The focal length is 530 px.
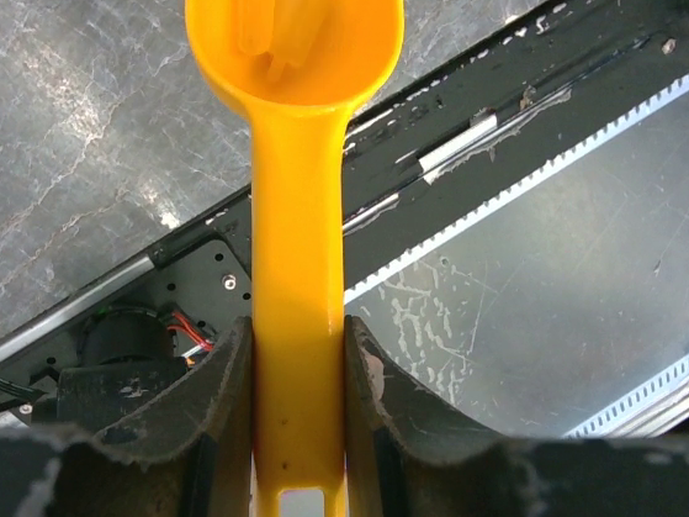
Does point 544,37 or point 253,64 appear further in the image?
point 544,37

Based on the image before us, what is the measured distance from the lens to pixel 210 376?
96 mm

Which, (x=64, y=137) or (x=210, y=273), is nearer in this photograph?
(x=64, y=137)

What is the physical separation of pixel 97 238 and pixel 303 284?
0.273 m

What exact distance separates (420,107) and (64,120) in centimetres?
24.1

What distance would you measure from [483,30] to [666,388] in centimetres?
53.0

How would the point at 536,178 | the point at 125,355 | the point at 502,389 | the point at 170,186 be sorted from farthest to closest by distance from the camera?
the point at 502,389
the point at 536,178
the point at 170,186
the point at 125,355

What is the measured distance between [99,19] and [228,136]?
10.2 cm

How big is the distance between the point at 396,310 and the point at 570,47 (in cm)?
24.7

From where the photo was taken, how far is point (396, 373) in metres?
0.099

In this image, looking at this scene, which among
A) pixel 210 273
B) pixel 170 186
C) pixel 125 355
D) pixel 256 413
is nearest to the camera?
pixel 256 413

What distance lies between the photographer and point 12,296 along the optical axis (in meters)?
0.344

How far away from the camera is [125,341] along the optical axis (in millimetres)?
328

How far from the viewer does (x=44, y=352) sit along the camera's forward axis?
0.363m

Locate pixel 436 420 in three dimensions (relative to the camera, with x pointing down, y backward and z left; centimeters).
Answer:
(2.3, -7.8, -1.3)

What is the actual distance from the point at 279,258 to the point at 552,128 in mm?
379

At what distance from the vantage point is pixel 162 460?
0.141 ft

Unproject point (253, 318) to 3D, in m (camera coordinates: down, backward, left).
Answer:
(0.014, -0.127, 0.022)

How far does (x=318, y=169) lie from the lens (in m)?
0.129

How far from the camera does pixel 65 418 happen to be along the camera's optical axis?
0.251 meters

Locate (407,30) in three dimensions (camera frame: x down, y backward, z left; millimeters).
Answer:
(-155, -363, -42)

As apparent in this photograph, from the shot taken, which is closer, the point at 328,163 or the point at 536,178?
the point at 328,163

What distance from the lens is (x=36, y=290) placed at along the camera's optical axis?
34.8cm
